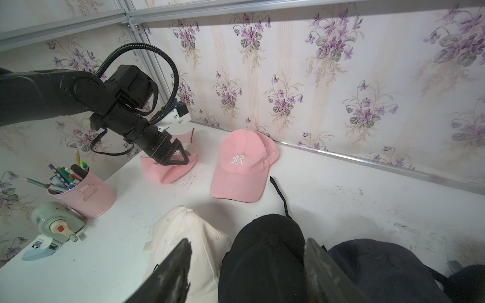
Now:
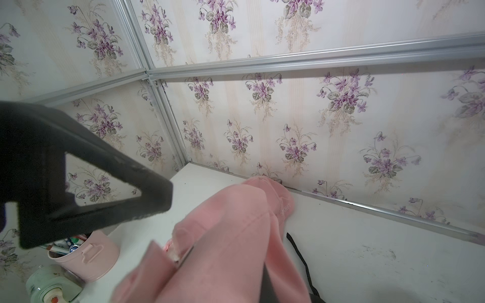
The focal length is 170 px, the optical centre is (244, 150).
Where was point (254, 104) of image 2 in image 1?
[242, 52]
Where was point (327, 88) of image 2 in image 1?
[315, 32]
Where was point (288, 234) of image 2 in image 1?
[271, 177]
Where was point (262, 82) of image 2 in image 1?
[250, 26]
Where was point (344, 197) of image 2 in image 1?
[325, 148]
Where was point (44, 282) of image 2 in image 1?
[48, 214]
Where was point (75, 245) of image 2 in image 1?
[72, 184]
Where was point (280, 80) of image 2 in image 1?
[268, 24]
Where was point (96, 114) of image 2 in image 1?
[76, 60]
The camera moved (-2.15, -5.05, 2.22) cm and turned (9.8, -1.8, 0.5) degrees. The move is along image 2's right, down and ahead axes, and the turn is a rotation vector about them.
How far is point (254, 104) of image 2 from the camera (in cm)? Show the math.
Match in image 1: (242, 52)
Lens distortion: small, but non-square pixels can throw off triangulation
Depth by eye ≈ 54.2 cm
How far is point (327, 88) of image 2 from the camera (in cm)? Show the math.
Match in image 1: (315, 32)
Lens distortion: small, but non-square pixels can throw off triangulation
Depth by eye ≈ 42.7 cm
